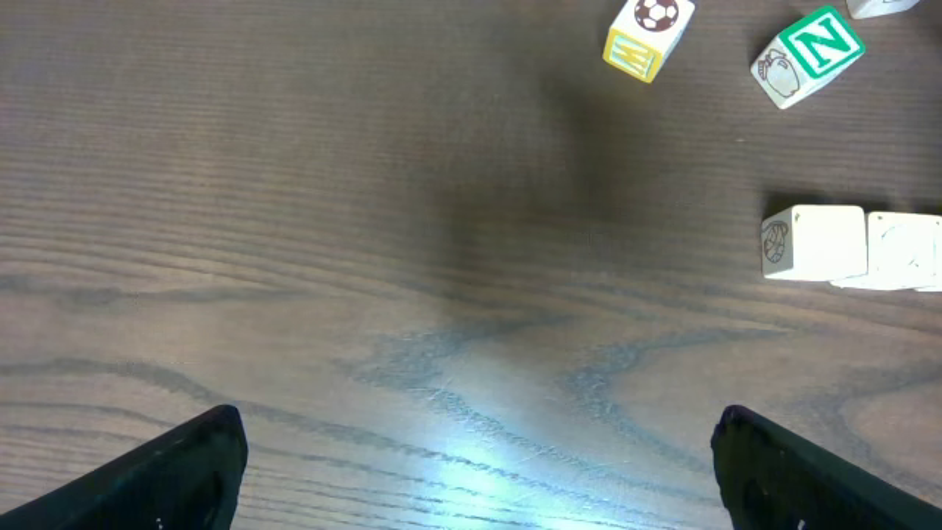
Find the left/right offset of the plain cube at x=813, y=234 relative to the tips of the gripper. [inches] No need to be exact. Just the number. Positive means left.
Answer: -6
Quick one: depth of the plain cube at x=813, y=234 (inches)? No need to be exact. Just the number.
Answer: 8
